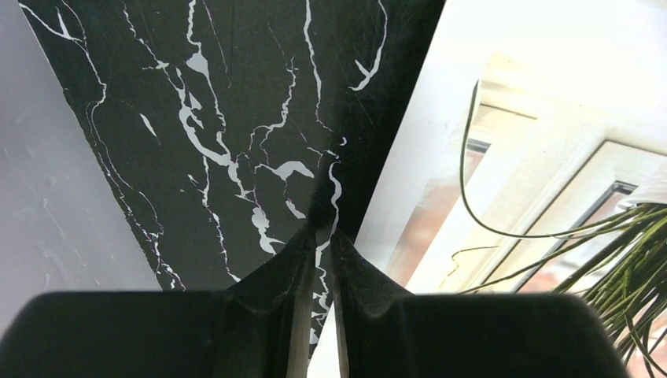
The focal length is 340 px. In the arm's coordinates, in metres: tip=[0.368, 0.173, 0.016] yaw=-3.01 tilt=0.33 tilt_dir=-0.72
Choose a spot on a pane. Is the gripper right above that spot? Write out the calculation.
Pane: pixel (429, 213)
Where the gripper would land: (322, 230)
Error right in the image ≈ 0.043 m
Error up in the image ≈ 0.020 m
Image right, in the arm's axes = (cos(yaw), sin(yaw)) = (cos(-3.01), sin(-3.01)) = (-0.991, -0.131)
Image up, in the arm's axes = (-sin(yaw), cos(yaw)) = (0.131, -0.991)
Move = error right × image right + error up × image up = 0.043 × (-0.991, -0.131) + 0.020 × (0.131, -0.991) = (-0.040, -0.025) m
Target = tip + move = (0.368, 0.173) + (-0.040, -0.025) = (0.328, 0.148) m
Distance to move = √((-0.040)² + (-0.025)²) = 0.047 m
Lined up (within 0.02 m)? 0.047 ≥ 0.02, so no
